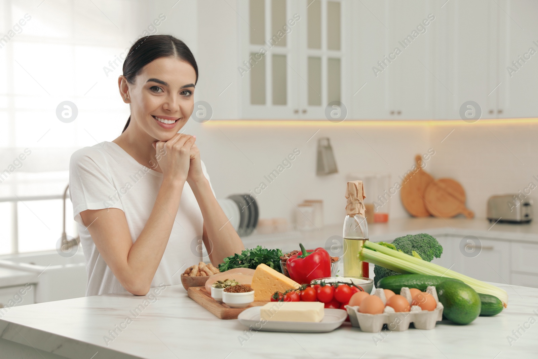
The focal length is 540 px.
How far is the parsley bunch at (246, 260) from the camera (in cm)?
146.9
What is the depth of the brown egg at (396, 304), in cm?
106.8
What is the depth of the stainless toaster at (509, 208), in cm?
385.0
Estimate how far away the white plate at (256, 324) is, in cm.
106.0
